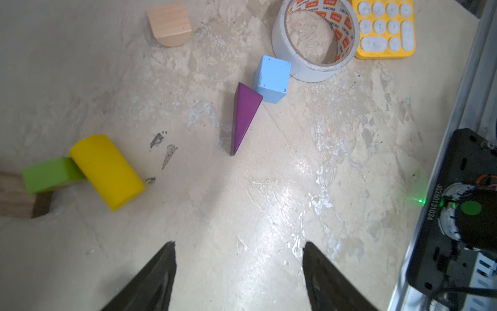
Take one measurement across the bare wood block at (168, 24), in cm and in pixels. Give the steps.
True size ~ 3.5 cm
Edges: (152, 29), (189, 20)
Size in the image = sqrt((189 - 152)**2 + (29 - 20)**2) = 38 px
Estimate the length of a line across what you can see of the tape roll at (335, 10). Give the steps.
True size ~ 9.2 cm
Edges: (271, 41), (359, 41)
Size in the image = 359 - 271 = 88 px
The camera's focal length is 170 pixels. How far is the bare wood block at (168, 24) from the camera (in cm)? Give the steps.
Depth = focal length * true size / size in the image = 170 * 3.5 / 38 = 15.7 cm
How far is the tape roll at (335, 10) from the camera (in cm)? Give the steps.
Depth = focal length * true size / size in the image = 170 * 9.2 / 88 = 17.8 cm
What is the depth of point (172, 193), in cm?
16.9
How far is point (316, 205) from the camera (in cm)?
19.1
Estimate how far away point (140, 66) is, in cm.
17.1
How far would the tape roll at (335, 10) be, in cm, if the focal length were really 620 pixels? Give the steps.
Depth = focal length * true size / size in the image = 620 * 9.2 / 88 = 64.8 cm
